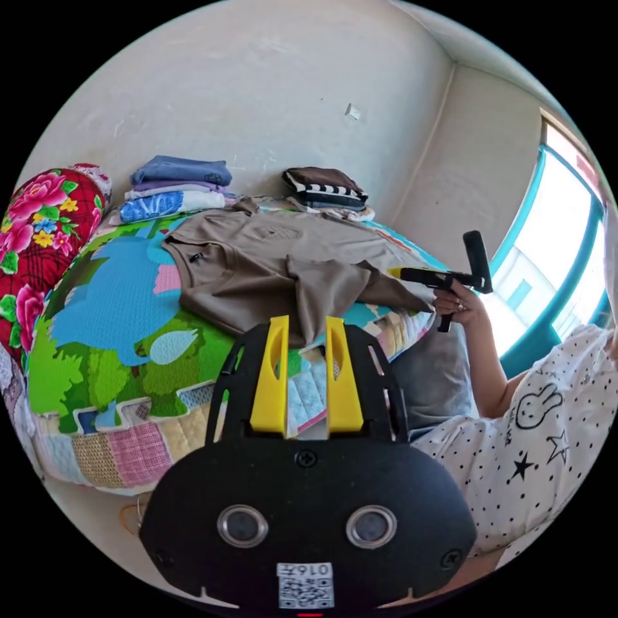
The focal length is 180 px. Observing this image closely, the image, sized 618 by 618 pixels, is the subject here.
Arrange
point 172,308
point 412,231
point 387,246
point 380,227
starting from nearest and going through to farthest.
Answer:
point 172,308 < point 387,246 < point 380,227 < point 412,231

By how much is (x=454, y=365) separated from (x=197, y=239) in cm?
73.0

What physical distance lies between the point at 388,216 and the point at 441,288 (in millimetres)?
1800

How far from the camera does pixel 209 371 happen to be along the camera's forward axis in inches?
6.96

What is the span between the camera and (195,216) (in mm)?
446

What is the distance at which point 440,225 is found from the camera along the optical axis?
135.4cm

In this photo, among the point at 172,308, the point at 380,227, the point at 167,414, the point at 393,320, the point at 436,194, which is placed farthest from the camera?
the point at 436,194

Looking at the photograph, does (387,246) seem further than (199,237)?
Yes

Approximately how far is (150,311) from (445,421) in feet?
2.094

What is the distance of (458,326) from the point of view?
0.441m

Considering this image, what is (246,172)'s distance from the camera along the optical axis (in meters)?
0.746

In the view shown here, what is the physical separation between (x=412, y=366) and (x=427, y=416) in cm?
15.8

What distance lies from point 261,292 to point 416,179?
209.9cm

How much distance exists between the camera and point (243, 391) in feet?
0.233

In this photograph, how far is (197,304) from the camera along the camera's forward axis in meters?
0.211

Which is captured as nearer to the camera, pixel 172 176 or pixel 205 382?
pixel 205 382

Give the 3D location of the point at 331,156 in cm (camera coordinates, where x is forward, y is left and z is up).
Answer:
(89.7, -13.5, 101.1)

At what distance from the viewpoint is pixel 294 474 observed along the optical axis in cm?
4.0

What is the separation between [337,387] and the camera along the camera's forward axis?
0.242 feet

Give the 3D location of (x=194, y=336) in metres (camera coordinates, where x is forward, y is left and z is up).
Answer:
(0.197, 0.144, -0.027)

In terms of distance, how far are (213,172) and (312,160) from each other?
0.693 metres

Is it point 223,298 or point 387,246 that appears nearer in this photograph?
point 223,298

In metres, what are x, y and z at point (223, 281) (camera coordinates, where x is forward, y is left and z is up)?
(0.267, 0.140, 0.053)
